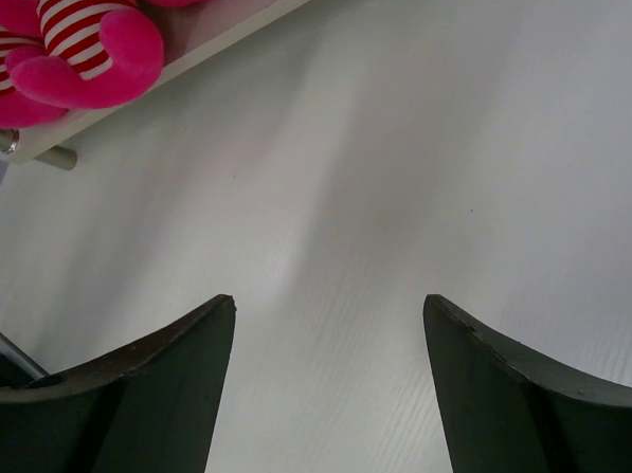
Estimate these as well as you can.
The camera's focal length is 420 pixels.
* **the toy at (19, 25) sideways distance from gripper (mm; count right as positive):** -264
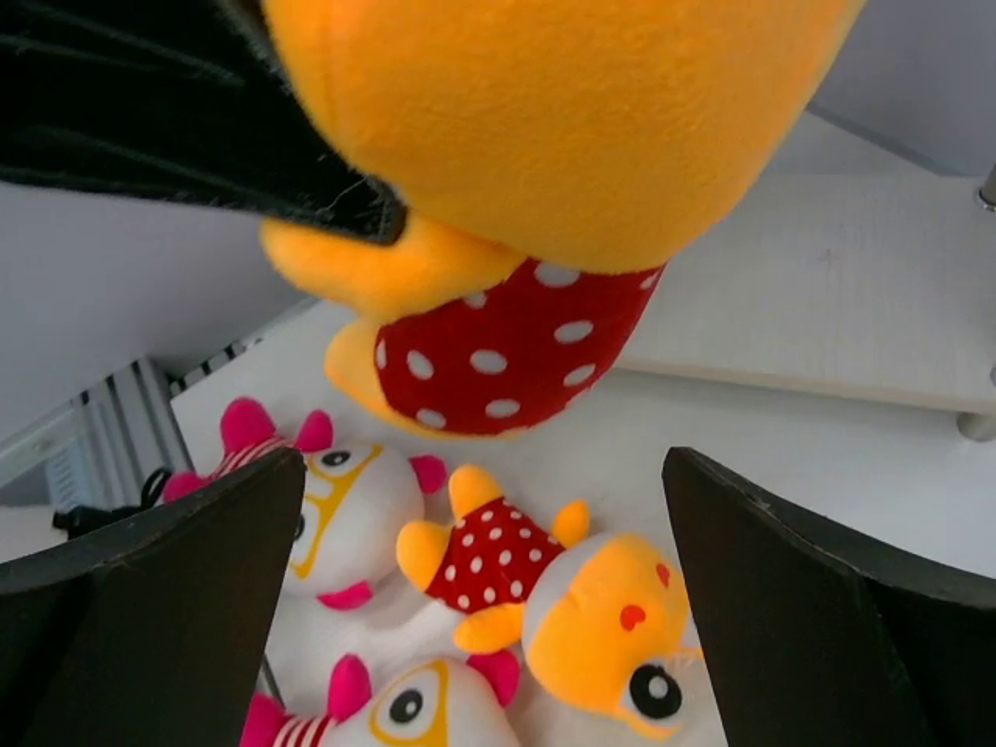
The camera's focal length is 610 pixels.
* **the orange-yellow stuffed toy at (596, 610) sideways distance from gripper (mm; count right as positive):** 58
